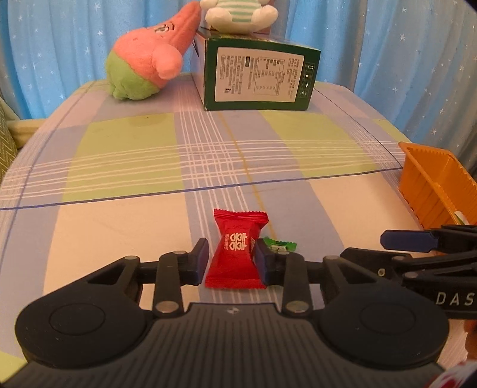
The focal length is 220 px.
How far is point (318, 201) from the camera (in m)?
0.245
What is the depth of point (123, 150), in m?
0.269
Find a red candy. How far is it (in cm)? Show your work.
Location: (232, 268)
Endpoints: (235, 288), (238, 212)
Size in pixels = sqrt((238 - 235)^2 + (288 - 212)^2) = 76 px
Real size: about 6.1 cm
Distance = focal length * real size / size in pixels = 220 * 6.1 / 76 = 17.7 cm
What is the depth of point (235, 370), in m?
0.038
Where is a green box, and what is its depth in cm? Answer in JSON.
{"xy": [237, 72], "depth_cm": 32.5}
